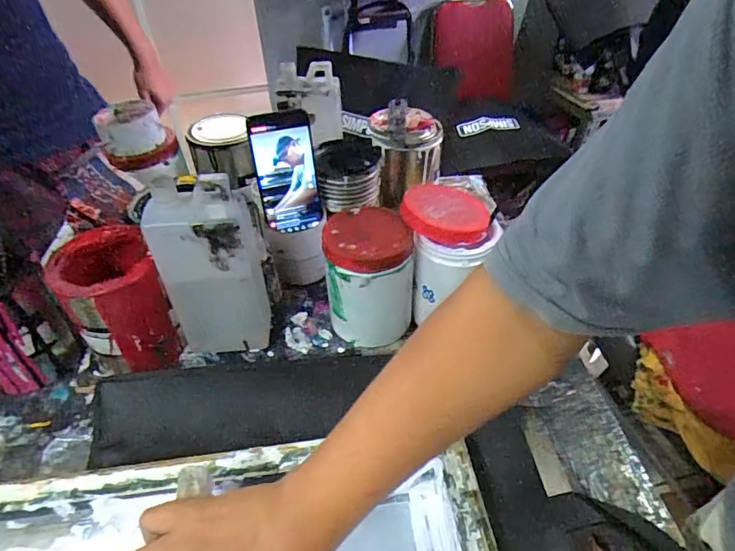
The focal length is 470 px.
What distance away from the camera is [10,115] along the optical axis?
51.5 cm

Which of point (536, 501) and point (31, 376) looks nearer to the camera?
point (536, 501)

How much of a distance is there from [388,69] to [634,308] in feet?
6.529

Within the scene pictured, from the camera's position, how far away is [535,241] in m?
0.310

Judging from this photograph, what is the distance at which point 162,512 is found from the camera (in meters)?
0.333

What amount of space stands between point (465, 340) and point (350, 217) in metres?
0.259

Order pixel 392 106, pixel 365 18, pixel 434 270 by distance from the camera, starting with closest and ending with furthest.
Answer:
pixel 434 270
pixel 392 106
pixel 365 18

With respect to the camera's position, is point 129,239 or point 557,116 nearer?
point 129,239

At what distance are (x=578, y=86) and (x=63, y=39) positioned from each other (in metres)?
1.803

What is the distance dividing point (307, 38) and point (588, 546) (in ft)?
6.122

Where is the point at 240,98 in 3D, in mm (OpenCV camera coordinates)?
(-619, -862, 2307)

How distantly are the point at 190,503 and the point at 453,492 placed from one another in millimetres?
223

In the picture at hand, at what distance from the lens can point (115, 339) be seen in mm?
507

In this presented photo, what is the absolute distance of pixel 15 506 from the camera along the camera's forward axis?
0.424 meters

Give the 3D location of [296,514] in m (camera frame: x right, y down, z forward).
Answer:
(-0.046, 0.156, 0.309)

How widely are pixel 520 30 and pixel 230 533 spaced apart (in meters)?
2.358

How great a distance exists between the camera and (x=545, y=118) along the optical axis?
80.54 inches

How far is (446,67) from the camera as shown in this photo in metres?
2.378

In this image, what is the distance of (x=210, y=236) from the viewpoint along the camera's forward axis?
462mm

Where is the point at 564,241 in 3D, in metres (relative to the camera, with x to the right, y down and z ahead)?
(0.121, -0.021, 0.290)

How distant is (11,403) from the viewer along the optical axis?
0.550 meters

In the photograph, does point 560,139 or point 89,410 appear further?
point 560,139

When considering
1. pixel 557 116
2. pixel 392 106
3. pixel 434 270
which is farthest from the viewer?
pixel 557 116
